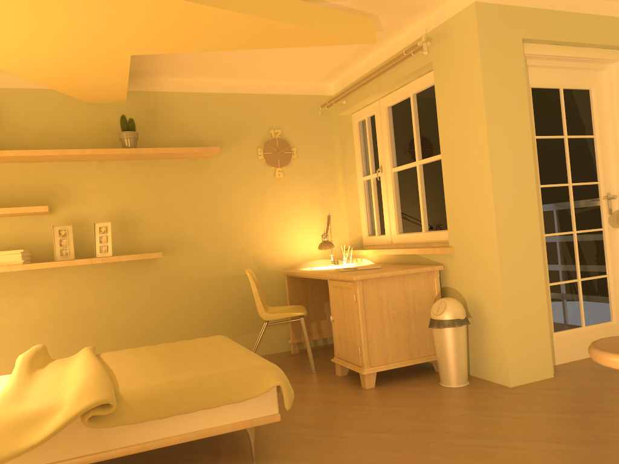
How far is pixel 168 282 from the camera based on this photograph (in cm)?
439

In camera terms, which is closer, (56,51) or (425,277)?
(56,51)

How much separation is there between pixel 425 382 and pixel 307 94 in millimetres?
2795

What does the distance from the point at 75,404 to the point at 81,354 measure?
0.86 meters

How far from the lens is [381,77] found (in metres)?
4.23

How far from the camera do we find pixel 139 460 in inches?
100

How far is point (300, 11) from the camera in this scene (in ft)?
9.74

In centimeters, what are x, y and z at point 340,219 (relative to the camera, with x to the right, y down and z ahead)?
(29, -12, 501)

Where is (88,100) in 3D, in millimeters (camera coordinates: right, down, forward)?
(-1652, -983, 4008)

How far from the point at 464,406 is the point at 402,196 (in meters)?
1.91

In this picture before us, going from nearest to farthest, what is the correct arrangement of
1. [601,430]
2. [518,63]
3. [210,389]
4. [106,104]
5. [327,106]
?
[210,389], [601,430], [518,63], [106,104], [327,106]

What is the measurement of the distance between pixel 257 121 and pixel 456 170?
6.50 ft

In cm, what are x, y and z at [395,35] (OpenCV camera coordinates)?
(63, -143, 392)

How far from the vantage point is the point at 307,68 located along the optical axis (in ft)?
14.7

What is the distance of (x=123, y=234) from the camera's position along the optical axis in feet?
14.0

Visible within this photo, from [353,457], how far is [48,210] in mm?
2750

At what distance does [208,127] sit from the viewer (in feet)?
15.0

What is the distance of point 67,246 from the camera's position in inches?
156

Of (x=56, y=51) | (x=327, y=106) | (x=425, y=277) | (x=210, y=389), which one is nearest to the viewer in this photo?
(x=210, y=389)

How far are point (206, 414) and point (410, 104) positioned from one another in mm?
2847

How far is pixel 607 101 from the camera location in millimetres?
3828

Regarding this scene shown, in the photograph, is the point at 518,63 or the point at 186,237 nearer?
the point at 518,63
